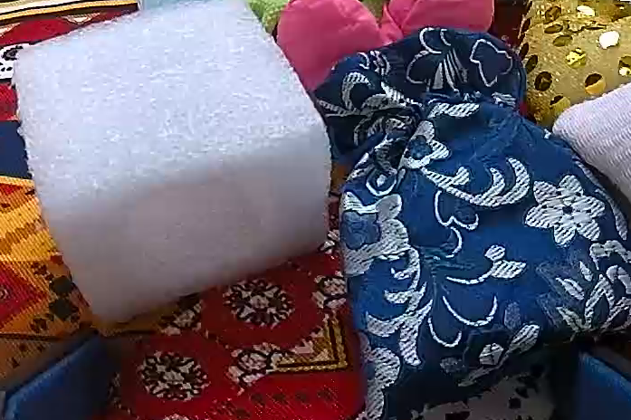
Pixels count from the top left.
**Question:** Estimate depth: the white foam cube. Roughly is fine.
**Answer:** Roughly 130 mm.

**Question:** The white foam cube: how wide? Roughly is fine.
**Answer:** Roughly 58 mm.

